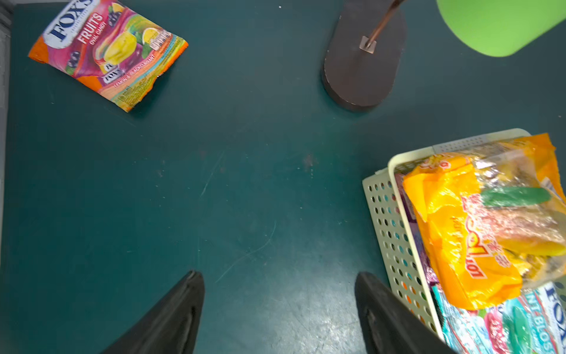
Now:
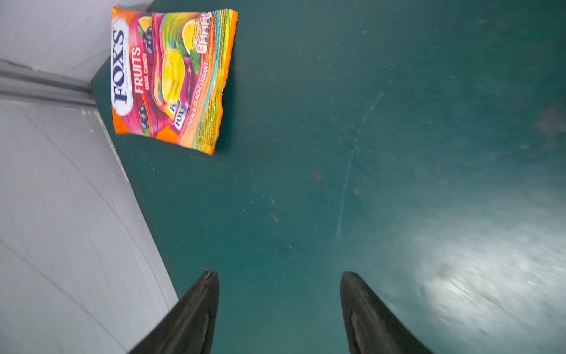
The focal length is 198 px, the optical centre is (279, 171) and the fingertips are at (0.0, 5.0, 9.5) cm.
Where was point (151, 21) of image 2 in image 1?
[123, 10]
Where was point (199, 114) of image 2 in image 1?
[131, 81]
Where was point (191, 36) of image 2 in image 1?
[150, 35]
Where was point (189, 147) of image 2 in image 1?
[109, 99]
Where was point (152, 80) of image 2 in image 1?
[100, 40]
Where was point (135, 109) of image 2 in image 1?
[69, 50]
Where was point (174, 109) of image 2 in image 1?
[109, 68]
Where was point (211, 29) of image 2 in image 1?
[166, 41]
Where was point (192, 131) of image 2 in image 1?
[117, 89]
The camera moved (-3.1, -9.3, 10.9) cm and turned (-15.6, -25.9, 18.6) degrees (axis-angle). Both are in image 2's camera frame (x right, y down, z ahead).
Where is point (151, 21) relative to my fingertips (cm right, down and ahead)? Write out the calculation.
In image 1: (123, 10)
Lens distortion: small, but non-square pixels can throw off triangulation
Estimated depth ≈ 20.8 cm
Right of the camera ≈ -13.5 cm
Down from the camera ≈ -14.8 cm
From the fingertips = (right, down, depth) − fingertips = (-13.5, -14.8, 20.8) − (0.0, 5.0, 9.5) = (-13.5, -19.8, 11.3) cm
Between the fingers? no
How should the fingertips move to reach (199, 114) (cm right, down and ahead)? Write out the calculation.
In image 1: (131, 81)
Lens distortion: small, but non-square pixels can throw off triangulation
Estimated depth ≈ 21.1 cm
Right of the camera ≈ -8.5 cm
Down from the camera ≈ -5.7 cm
From the fingertips = (right, down, depth) − fingertips = (-8.5, -5.7, 21.1) − (0.0, 5.0, 9.5) = (-8.5, -10.7, 11.6) cm
Between the fingers? no
